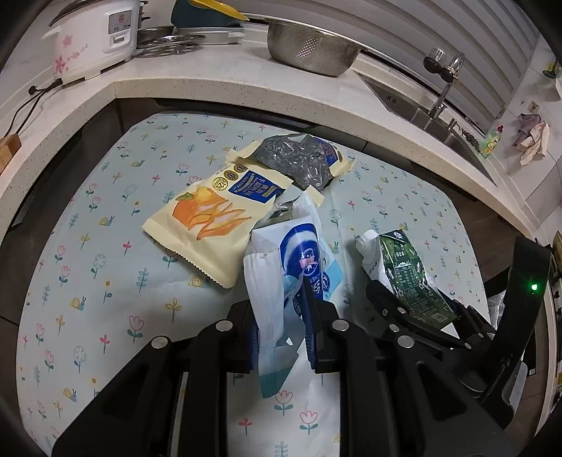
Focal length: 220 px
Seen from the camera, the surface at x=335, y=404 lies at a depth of 5.4 in.
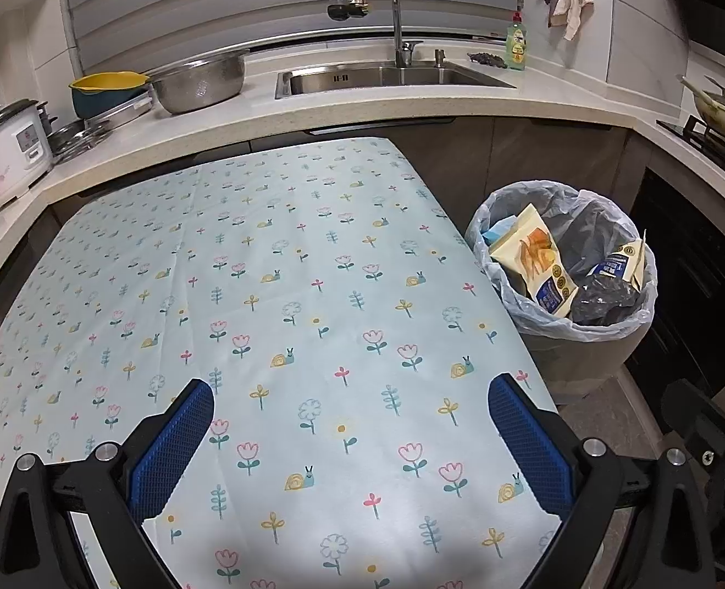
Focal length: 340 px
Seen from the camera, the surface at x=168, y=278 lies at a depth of 13.0 in.
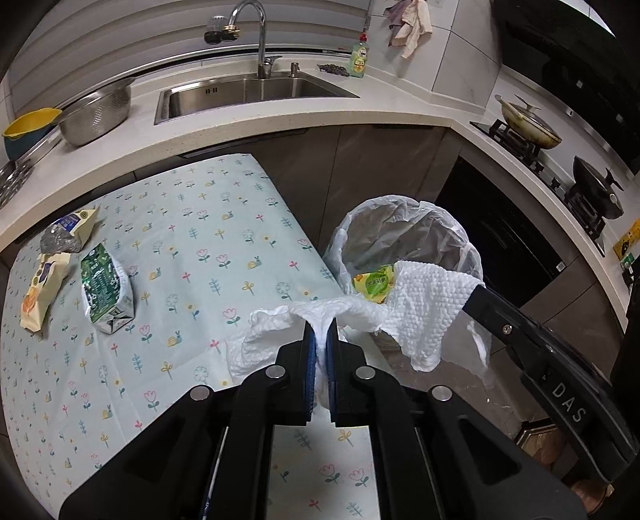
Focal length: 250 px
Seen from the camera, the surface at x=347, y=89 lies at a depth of 26.4 in.
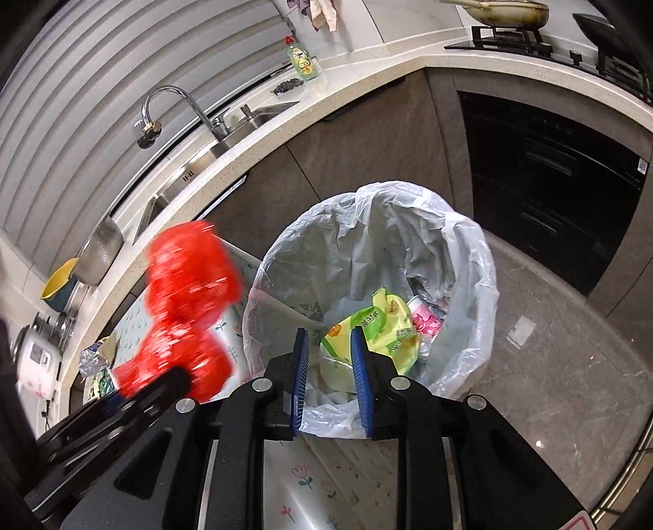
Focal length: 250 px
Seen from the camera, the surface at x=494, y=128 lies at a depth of 20.6 in.
